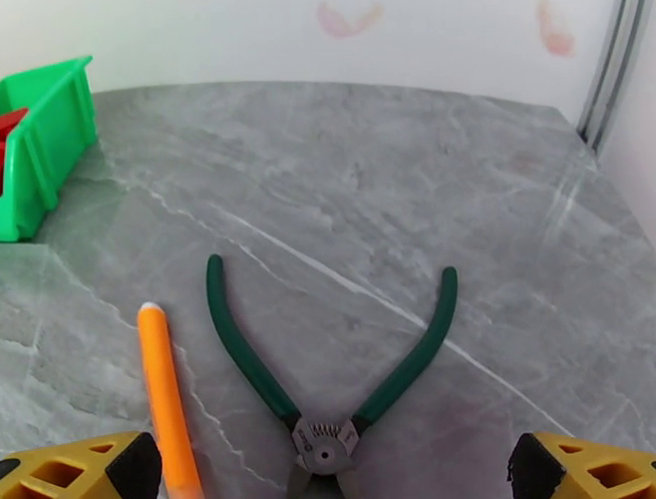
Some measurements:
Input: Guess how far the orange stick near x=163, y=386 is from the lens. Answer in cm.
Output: 17.2 cm
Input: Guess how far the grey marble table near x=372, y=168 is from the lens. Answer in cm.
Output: 31.3 cm
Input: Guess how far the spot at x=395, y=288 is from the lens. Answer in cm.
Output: 23.5 cm
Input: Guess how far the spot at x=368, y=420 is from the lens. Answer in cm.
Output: 17.1 cm
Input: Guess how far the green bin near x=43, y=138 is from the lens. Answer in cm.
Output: 24.5 cm
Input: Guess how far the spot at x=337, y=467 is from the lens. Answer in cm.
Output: 15.5 cm
